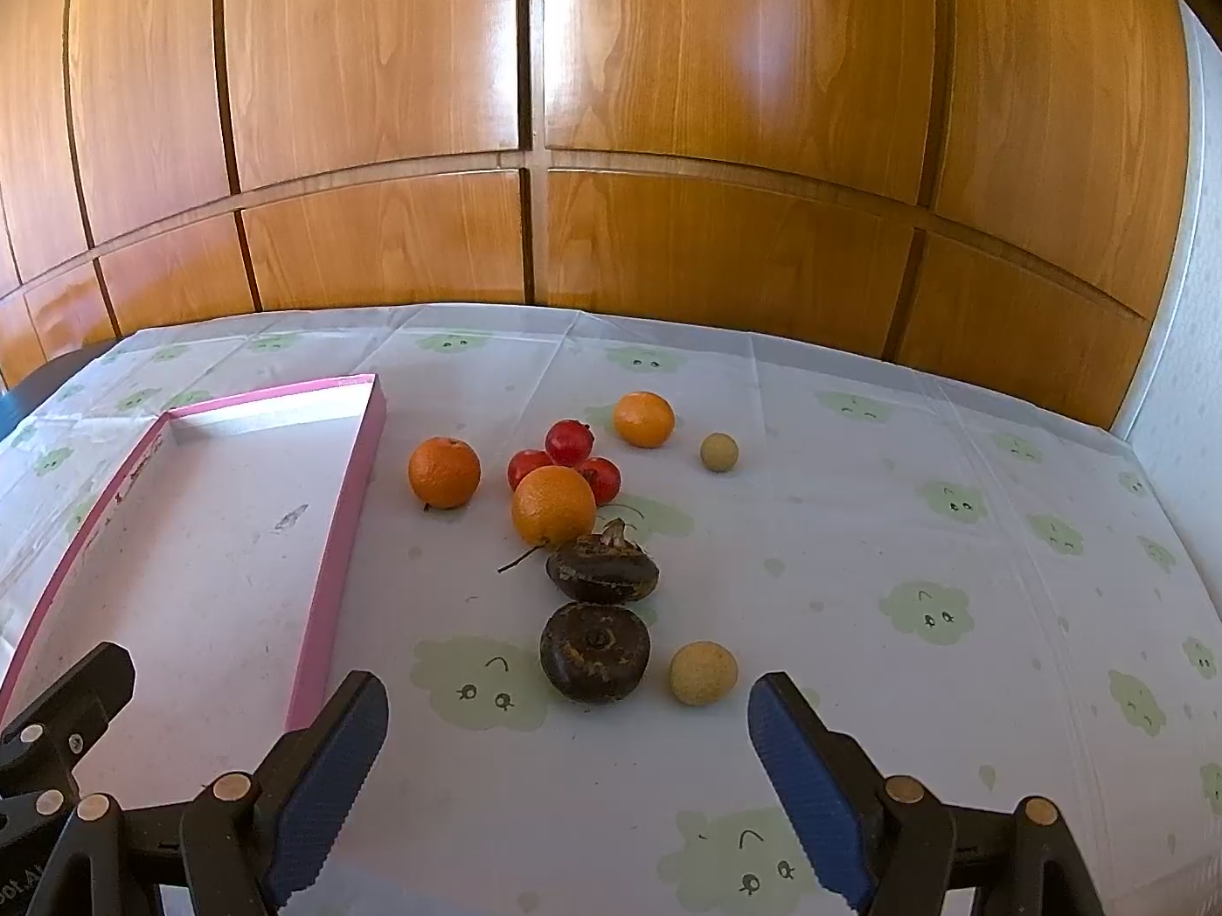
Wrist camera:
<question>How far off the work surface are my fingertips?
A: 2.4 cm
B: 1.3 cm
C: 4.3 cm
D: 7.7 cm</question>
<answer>D</answer>
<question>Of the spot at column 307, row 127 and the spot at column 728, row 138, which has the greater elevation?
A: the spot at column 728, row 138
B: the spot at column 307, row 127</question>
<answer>B</answer>
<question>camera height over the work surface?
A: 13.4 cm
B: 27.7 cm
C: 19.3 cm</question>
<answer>C</answer>
